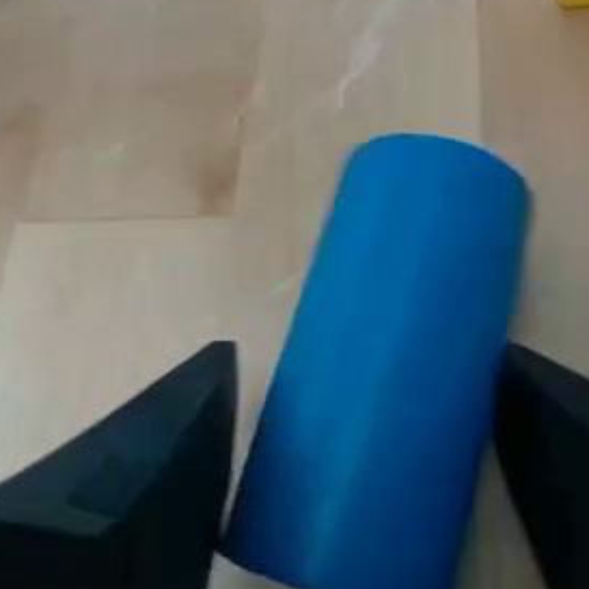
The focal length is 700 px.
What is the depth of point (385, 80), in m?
0.14
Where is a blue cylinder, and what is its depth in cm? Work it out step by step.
Pixel: (374, 430)
Opposite edges: (287, 343), (493, 398)
Apparent span = √((493 − 287)² + (398 − 343)²) = 213 px
Physical span ≈ 2.8 cm
Distance = focal length × physical span ÷ apparent span = 700 × 2.8 ÷ 213 = 9.2 cm
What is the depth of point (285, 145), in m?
0.14
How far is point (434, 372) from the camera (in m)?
0.09
